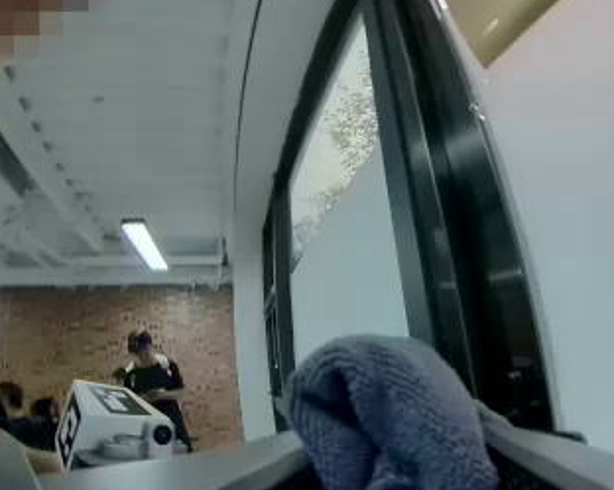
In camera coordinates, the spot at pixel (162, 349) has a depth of 3676mm.
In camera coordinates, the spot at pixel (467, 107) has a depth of 384mm.
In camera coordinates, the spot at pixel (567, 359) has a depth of 207mm.
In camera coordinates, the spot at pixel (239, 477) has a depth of 67mm.
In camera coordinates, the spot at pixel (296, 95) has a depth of 1786mm.
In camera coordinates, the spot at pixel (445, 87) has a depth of 436mm.
